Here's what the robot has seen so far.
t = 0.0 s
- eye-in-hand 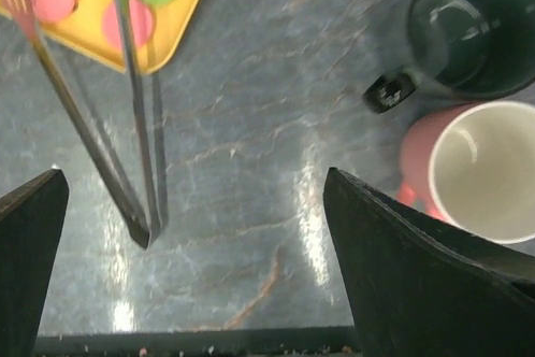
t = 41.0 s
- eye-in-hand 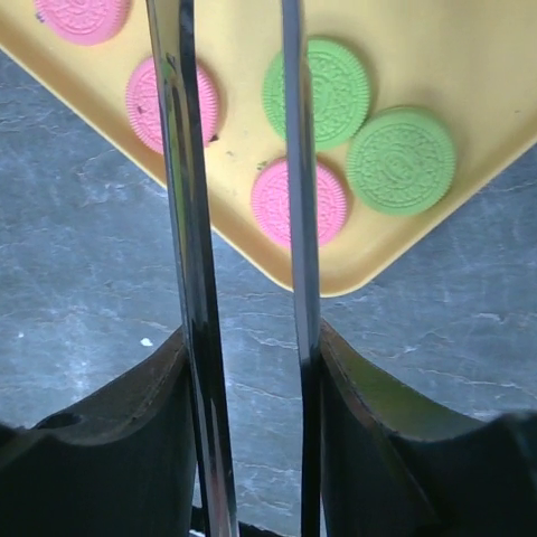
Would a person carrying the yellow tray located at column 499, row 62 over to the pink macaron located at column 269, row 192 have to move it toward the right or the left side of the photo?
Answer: left
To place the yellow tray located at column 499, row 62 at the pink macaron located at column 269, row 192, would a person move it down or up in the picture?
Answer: down
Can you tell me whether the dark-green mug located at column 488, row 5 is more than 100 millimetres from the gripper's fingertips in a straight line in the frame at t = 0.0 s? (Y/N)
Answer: Y
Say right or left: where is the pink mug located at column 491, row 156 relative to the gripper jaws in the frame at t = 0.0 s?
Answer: right
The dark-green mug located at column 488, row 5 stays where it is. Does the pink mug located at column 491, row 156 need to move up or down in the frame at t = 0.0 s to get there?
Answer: up
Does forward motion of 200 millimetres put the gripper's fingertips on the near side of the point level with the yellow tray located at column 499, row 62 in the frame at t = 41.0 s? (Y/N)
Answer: N
